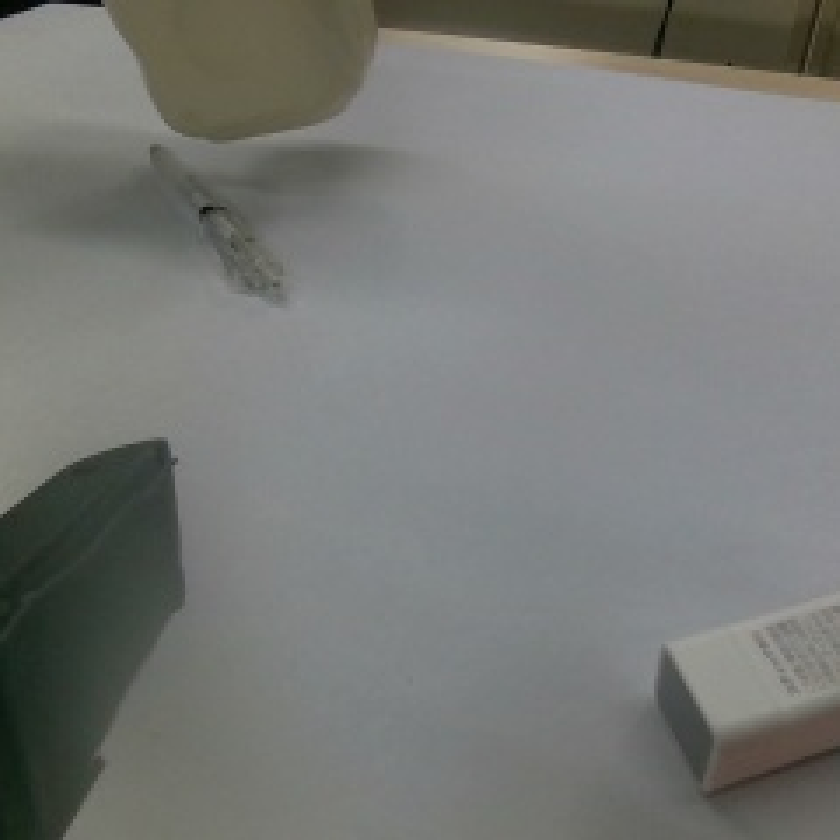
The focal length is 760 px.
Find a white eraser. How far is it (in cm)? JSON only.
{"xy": [782, 687], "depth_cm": 12.2}
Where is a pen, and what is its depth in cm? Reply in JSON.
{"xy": [250, 267], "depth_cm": 27.0}
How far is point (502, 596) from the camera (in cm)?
16.2
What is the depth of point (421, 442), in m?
0.199
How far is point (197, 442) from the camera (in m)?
0.203
